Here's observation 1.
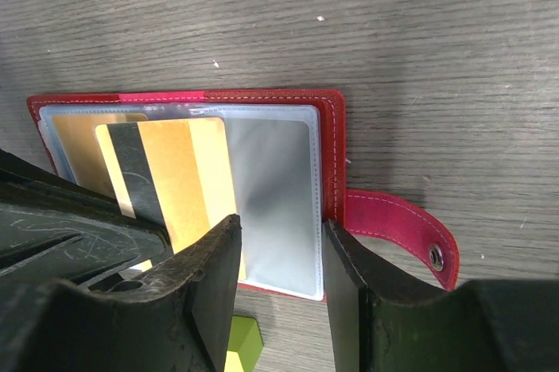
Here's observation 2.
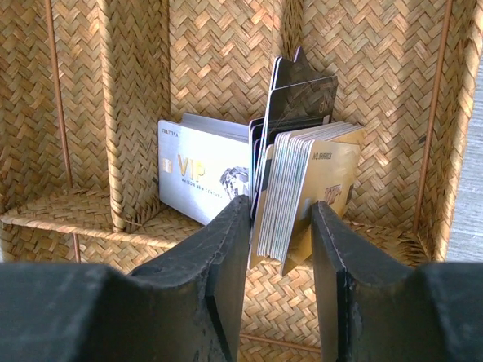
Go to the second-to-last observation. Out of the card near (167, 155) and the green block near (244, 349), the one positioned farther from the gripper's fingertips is the green block.
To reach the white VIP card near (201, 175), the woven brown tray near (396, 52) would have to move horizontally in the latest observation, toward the left.
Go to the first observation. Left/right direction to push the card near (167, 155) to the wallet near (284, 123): right.
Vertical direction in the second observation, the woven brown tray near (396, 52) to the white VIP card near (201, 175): down.
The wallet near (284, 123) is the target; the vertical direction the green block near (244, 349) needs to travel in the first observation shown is up.
